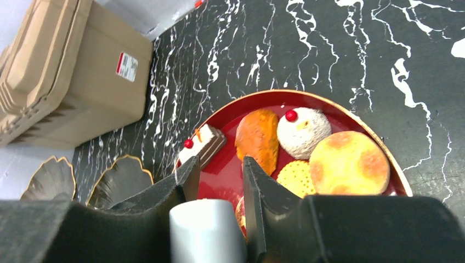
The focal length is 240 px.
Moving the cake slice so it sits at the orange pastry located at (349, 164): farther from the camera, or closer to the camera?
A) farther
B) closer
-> B
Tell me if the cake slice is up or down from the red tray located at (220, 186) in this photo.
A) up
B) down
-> A
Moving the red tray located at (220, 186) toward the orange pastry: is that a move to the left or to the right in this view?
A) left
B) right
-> B
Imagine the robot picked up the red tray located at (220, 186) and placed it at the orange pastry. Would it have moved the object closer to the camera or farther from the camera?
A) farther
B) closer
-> B
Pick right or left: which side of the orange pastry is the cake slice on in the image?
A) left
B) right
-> A
